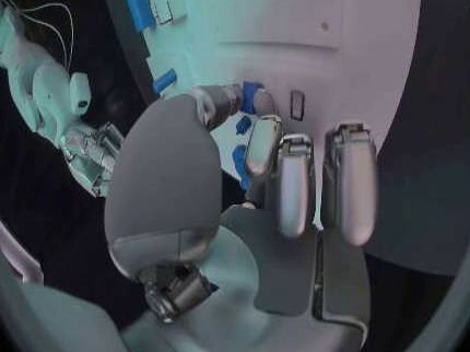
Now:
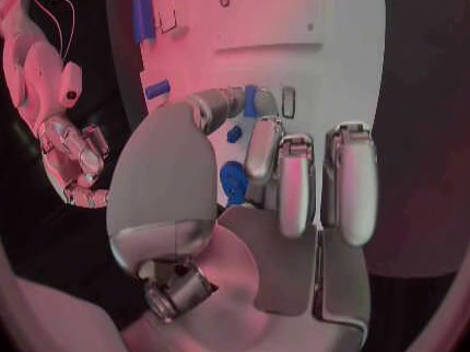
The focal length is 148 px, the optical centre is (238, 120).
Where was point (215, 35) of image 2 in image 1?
[215, 27]
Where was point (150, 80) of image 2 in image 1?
[157, 68]
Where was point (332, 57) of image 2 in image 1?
[350, 62]
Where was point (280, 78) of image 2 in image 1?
[288, 78]
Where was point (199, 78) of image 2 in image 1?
[204, 69]
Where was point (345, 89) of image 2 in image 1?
[361, 98]
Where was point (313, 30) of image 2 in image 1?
[328, 30]
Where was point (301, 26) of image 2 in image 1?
[313, 24]
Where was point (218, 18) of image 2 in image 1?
[215, 7]
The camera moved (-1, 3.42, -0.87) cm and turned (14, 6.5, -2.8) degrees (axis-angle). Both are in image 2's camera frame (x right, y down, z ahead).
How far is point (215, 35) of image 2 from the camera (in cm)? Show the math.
Match in image 1: (215, 27)
Lens distortion: too large to triangulate
Depth ~ 14.9 cm
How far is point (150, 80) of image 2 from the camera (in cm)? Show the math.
Match in image 1: (157, 68)
Lens distortion: too large to triangulate
Depth ~ 26.3 cm
